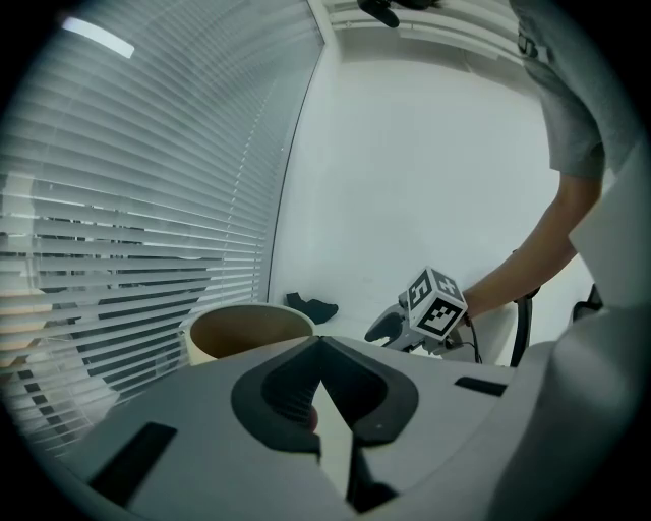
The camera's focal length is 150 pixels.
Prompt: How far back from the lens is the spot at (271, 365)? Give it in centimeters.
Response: The depth is 6.5 centimeters.

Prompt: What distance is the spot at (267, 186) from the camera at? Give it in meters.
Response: The camera is 0.517 meters from the spot at (267, 186).

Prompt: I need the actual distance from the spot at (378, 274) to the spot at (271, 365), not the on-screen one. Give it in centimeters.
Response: About 57.7 centimeters, straight-line.

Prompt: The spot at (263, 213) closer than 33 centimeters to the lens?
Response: No

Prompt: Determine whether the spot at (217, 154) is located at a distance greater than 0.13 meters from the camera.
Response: Yes

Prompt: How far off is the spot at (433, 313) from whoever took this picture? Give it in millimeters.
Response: It's roughly 174 millimeters from the lens.

